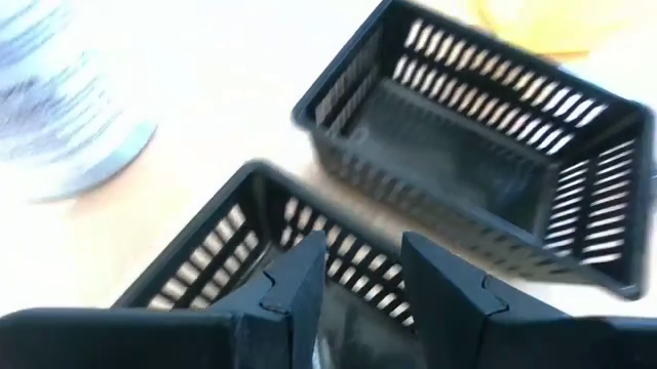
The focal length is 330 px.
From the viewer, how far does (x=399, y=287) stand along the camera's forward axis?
0.131 m

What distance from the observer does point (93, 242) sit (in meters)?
0.162

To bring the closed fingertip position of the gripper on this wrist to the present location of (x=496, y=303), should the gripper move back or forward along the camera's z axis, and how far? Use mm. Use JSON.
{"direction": "back", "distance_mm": 48}

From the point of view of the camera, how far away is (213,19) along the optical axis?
0.242 meters

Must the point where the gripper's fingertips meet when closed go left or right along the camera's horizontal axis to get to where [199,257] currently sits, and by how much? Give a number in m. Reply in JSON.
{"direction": "left", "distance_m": 0.060}

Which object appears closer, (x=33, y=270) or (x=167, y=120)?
(x=33, y=270)

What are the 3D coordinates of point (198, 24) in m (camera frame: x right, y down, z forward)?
(-0.096, -0.119, 0.238)

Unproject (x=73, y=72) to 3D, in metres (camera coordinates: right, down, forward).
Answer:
(-0.102, -0.046, 0.129)

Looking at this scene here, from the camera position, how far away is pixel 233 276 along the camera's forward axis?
14.9 cm

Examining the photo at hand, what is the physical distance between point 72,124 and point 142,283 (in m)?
0.083

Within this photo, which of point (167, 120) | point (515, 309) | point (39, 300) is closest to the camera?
point (515, 309)

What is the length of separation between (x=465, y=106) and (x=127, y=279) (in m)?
0.212

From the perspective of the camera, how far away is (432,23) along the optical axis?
0.183m

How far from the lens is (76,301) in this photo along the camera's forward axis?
0.150 meters

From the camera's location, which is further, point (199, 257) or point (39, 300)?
point (39, 300)

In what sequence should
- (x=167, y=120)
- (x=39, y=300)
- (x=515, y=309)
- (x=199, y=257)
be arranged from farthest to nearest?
(x=167, y=120) > (x=39, y=300) > (x=199, y=257) > (x=515, y=309)

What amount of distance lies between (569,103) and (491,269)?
102mm

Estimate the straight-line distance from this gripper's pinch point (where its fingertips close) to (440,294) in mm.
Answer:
38

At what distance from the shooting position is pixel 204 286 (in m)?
0.134

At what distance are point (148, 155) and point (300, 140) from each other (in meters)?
0.087

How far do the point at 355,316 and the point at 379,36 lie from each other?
15.1 centimetres

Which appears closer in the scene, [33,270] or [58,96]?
[58,96]

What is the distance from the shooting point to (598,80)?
25.6 centimetres

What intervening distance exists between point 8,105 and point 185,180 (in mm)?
78

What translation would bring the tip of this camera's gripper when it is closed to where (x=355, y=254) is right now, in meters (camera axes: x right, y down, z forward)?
(0.000, 0.008, 0.024)

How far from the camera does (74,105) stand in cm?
13.6

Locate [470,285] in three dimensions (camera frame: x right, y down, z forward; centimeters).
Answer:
(2.9, 2.0, 6.8)
